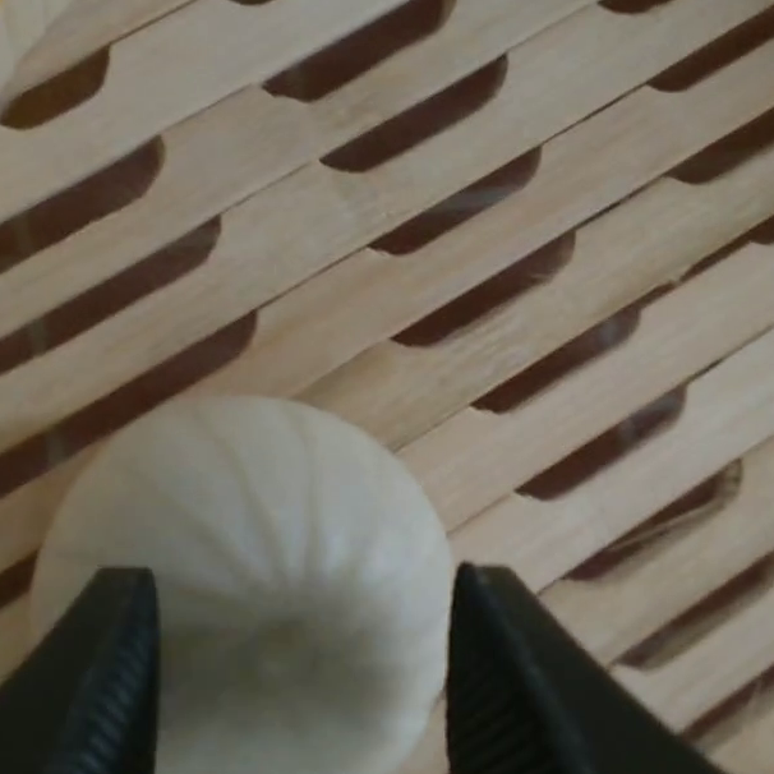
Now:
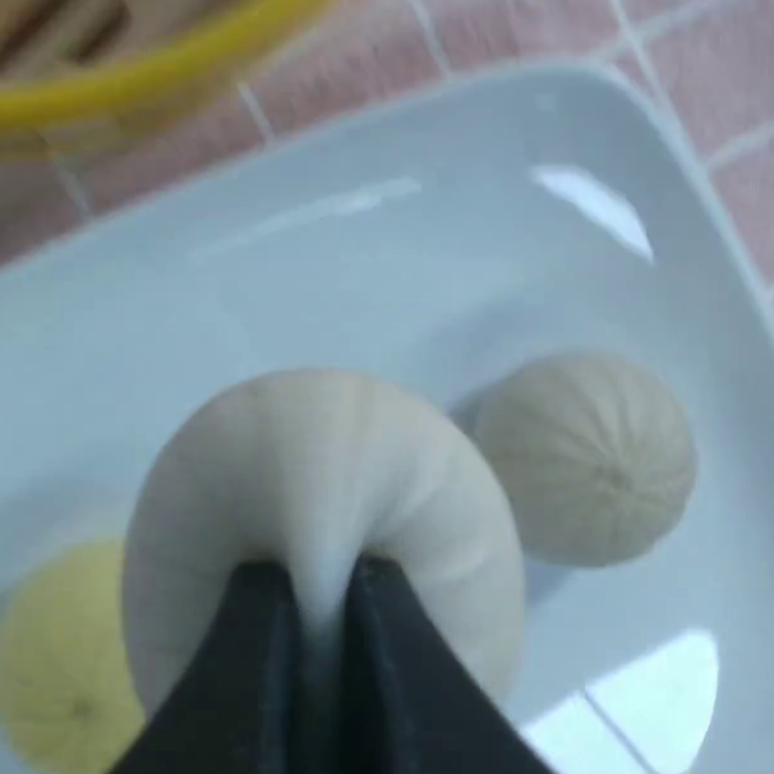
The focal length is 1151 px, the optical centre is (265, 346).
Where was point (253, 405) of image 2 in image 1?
moved
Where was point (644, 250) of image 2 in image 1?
out of view
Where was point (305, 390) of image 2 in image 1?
moved
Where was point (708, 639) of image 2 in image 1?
out of view
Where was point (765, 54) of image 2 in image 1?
out of view
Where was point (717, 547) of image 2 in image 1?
out of view
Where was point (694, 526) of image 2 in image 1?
out of view
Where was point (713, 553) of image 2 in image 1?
out of view
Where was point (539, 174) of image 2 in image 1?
out of view
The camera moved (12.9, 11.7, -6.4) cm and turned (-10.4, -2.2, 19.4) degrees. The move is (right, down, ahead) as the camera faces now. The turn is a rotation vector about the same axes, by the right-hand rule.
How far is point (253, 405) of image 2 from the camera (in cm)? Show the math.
Match in image 1: it moved, so can't triangulate
Depth by eye: about 11.0 cm
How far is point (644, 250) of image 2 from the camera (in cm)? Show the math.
Match in image 1: out of view, so can't triangulate
Depth by eye: about 28.5 cm
